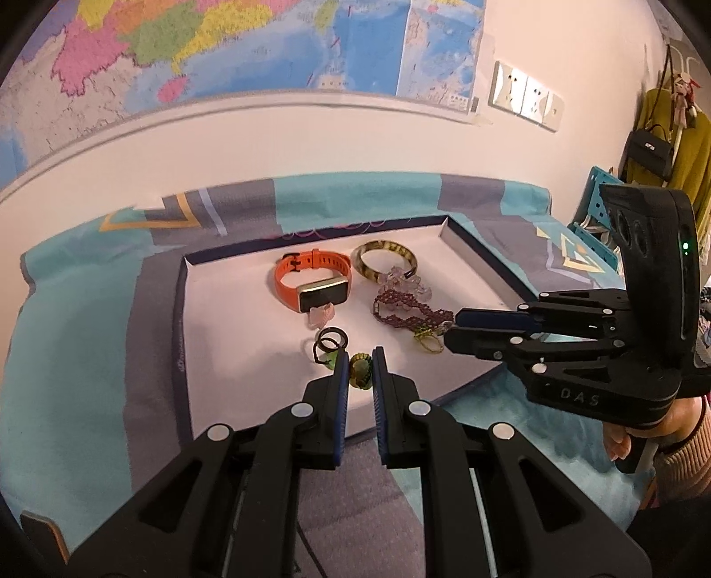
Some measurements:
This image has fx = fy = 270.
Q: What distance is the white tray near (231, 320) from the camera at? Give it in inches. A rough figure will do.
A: 8 in
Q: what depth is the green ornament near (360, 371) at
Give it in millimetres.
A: 122 mm
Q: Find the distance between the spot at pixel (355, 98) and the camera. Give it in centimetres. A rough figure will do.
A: 28 cm
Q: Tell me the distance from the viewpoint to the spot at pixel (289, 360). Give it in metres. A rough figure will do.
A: 0.18 m
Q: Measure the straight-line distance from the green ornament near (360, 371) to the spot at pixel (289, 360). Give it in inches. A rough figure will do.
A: 3 in
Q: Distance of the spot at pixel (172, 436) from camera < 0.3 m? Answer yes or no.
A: Yes
